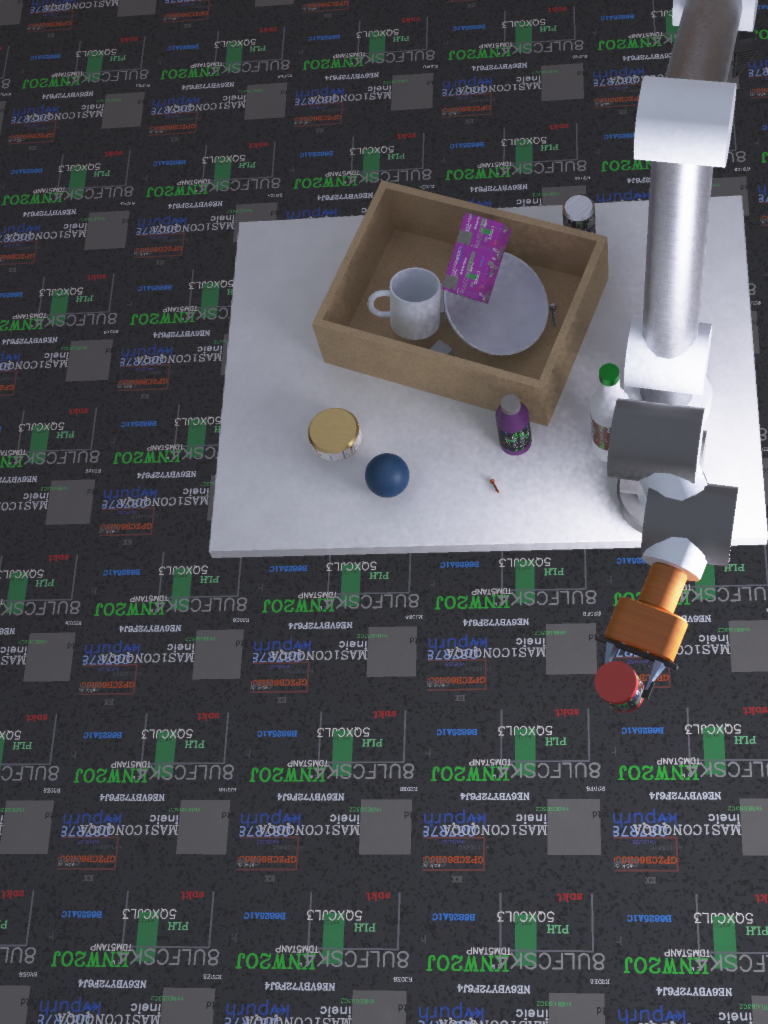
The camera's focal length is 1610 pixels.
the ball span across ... 0.07 m
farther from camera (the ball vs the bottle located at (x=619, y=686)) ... The ball
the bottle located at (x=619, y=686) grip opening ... 0.05 m
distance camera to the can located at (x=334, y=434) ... 2.62 m
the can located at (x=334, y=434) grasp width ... 0.08 m
